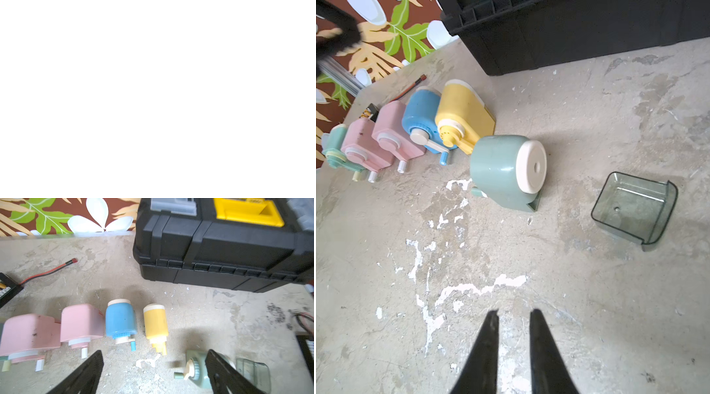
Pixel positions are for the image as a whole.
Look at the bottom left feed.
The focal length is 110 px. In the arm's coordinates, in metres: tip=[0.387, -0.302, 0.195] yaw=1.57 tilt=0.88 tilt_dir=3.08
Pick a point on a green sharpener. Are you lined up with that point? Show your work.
Green sharpener: at (195, 369)
Where the gripper would land if lowered straight down: (150, 348)
Gap right in the picture ≈ 0.079 m
Gap up in the picture ≈ -0.029 m
Picture right, in the arm's axes = (cos(yaw), sin(yaw)) = (cos(1.57), sin(1.57)) = (0.001, 1.000)
Picture up, in the arm's axes = (-sin(yaw), cos(yaw)) = (-1.000, 0.001)
Move = gap right × picture right + gap up × picture up = 0.079 × (0.001, 1.000) + (-0.029) × (-1.000, 0.001) = (0.029, 0.079) m
Target = tip + move = (0.387, -0.302) + (0.029, 0.079) = (0.416, -0.223) m
Distance to move = √(0.029² + 0.079²) = 0.084 m
Lined up (within 0.02 m)? 0.084 ≥ 0.02, so no
